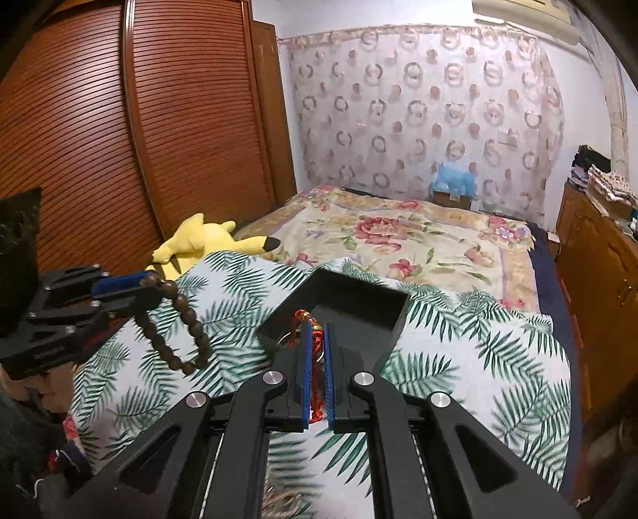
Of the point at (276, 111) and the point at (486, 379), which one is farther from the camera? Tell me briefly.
The point at (276, 111) is the more distant one.
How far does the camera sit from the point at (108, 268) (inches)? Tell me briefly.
Close to 27.8in.
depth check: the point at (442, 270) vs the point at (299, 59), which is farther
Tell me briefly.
The point at (299, 59) is deeper.
